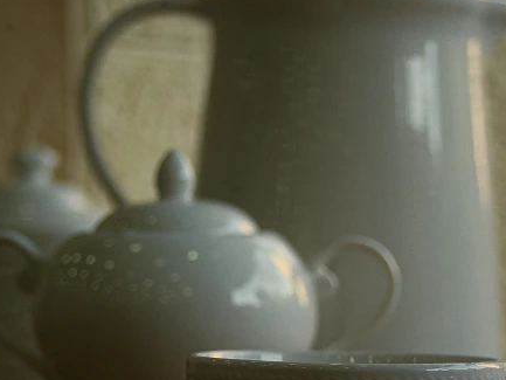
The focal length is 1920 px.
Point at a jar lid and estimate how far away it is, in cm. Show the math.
Position in the image: (179, 207)
Edge pixels: (102, 221), (254, 221)
Span in the image = 254 - 102 = 152 px
True span ≈ 6.1 cm
Distance from the camera = focal length × true span / span in the image = 1920 × 6.1 / 152 = 77.1 cm
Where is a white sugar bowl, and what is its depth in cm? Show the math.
Position in the image: (159, 317)
Edge pixels: (50, 377), (369, 240)
Span in the image = √((369 - 50)² + (377 - 240)²) = 347 px
True span ≈ 13.5 cm
Distance from the camera = focal length × true span / span in the image = 1920 × 13.5 / 347 = 74.7 cm
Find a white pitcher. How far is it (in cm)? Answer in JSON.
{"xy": [354, 137], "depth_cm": 84.5}
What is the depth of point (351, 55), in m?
0.849
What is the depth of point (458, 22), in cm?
86.4
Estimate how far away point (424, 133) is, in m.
0.852
